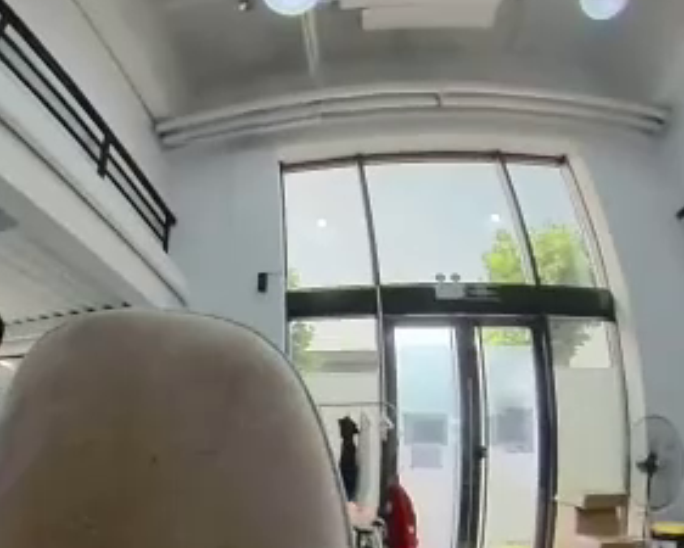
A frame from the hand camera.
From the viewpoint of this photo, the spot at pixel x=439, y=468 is 326.7 centimeters away.
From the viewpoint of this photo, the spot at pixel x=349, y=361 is 362.8 centimeters away.
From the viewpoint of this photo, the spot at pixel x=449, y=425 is 347.2 centimeters away.
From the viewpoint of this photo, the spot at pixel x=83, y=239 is 198.4 centimeters away.
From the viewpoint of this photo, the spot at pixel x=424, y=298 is 399.7 centimeters away.
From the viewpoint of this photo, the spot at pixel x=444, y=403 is 356.7 centimeters away.
